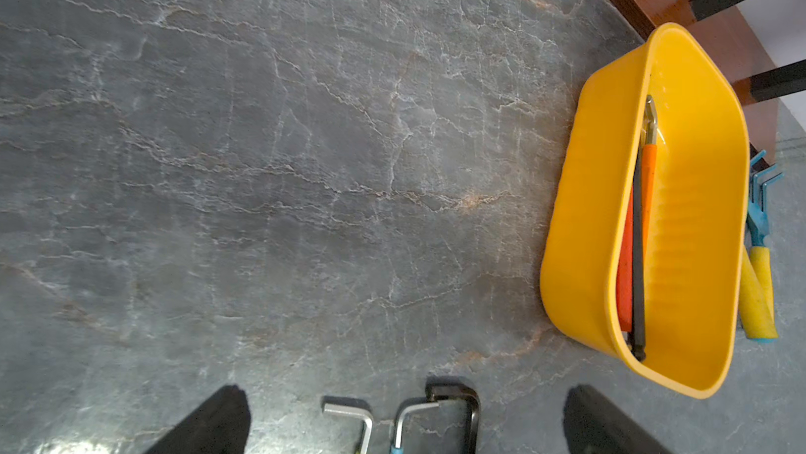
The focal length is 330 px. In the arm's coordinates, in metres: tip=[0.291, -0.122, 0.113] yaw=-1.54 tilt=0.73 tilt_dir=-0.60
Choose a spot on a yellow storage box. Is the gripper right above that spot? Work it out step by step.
Yellow storage box: at (698, 208)
Spot straight below the gripper: (314, 330)
Gap right in the picture ≈ 0.332 m
Gap up in the picture ≈ 0.075 m
Picture right, in the arm's axes = (cos(yaw), sin(yaw)) = (cos(-1.54), sin(-1.54)) = (0.031, -1.000)
Picture up, in the arm's axes = (-sin(yaw), cos(yaw)) = (1.000, 0.031)
Move = gap right * picture right + gap up * picture up = 0.332 * (0.031, -1.000) + 0.075 * (1.000, 0.031) = (0.085, -0.330) m
New position = tip + move = (0.291, -0.122) + (0.085, -0.330) = (0.376, -0.452) m
Length of the move = sqrt(0.085^2 + (-0.330)^2) = 0.341 m
Lined up (within 0.02 m)? 0.341 >= 0.02, so no
